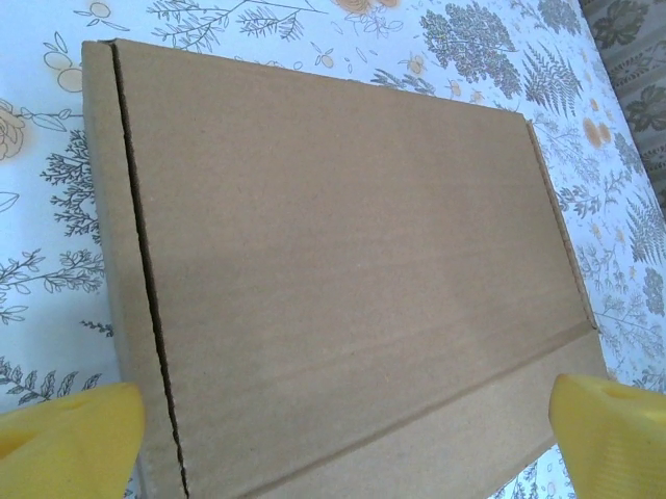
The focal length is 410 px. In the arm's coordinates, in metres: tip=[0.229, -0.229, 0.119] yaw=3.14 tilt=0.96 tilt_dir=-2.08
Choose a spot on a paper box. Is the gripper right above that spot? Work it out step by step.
Paper box: at (343, 270)
Spot straight below the gripper: (254, 398)
Error right in the image ≈ 0.036 m
Error up in the image ≈ 0.050 m
Image right, in the arm's axes = (cos(yaw), sin(yaw)) = (cos(3.14), sin(3.14)) = (-1.000, 0.002)
Image up, in the arm's axes = (-sin(yaw), cos(yaw)) = (-0.002, -1.000)
Move = error right * image right + error up * image up = 0.036 * (-1.000, 0.002) + 0.050 * (-0.002, -1.000) = (-0.036, -0.050) m
Goal = tip + move = (0.229, -0.229) + (-0.036, -0.050) = (0.193, -0.279) m
Length of the move = sqrt((-0.036)^2 + (-0.050)^2) = 0.062 m
Lined up (within 0.02 m)? 0.062 >= 0.02, so no
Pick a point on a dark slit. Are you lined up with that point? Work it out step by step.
Dark slit: at (149, 281)
Spot straight below the gripper: (254, 398)
Error right in the image ≈ -0.037 m
Error up in the image ≈ 0.035 m
Image right, in the arm's axes = (cos(yaw), sin(yaw)) = (cos(3.14), sin(3.14)) = (-1.000, 0.002)
Image up, in the arm's axes = (-sin(yaw), cos(yaw)) = (-0.002, -1.000)
Move = error right * image right + error up * image up = -0.037 * (-1.000, 0.002) + 0.035 * (-0.002, -1.000) = (0.037, -0.035) m
Goal = tip + move = (0.229, -0.229) + (0.037, -0.035) = (0.266, -0.264) m
Length of the move = sqrt(0.037^2 + (-0.035)^2) = 0.051 m
Lined up (within 0.02 m)? 0.051 >= 0.02, so no
